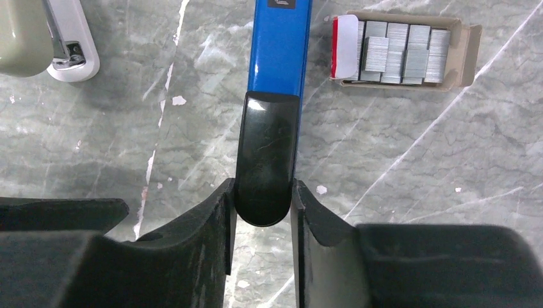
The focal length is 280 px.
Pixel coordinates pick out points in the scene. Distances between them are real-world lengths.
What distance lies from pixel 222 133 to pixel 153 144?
0.152 feet

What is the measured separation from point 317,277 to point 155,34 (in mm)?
166

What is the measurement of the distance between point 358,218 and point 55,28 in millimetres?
217

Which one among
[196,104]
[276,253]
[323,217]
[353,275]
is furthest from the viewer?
[276,253]

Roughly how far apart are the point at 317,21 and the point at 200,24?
0.235 ft

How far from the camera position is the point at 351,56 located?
15.9cm

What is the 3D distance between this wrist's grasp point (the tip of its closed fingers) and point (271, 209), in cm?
2.0

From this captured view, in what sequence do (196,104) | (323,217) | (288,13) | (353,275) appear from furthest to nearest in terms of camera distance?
(196,104) → (288,13) → (323,217) → (353,275)

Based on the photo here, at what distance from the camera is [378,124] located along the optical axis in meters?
0.185

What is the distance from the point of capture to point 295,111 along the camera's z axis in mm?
127

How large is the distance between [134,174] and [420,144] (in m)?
0.196

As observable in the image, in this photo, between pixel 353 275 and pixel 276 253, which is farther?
pixel 276 253

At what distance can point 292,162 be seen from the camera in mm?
131

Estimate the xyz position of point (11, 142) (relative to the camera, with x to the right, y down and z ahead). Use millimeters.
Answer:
(-176, -7, 182)

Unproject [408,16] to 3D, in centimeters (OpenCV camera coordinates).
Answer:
(8.0, -8.2, 16.7)

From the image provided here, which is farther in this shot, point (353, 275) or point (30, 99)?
point (30, 99)

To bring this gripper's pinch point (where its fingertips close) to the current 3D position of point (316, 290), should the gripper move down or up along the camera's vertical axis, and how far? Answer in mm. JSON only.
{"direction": "down", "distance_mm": 17}

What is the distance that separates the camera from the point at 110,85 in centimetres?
17.5

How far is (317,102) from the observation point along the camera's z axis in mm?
180

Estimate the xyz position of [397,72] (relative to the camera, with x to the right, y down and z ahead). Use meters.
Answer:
(0.075, -0.050, 0.173)

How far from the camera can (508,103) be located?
0.602ft

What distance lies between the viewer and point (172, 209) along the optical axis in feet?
0.642

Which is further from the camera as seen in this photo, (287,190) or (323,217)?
(287,190)

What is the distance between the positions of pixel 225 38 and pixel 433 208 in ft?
0.604

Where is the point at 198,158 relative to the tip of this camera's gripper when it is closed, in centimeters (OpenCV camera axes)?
(-4.7, -1.5, 3.8)

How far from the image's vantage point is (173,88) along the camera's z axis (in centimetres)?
17.6

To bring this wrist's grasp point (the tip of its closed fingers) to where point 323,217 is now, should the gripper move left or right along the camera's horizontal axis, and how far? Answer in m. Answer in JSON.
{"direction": "right", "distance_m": 0.021}
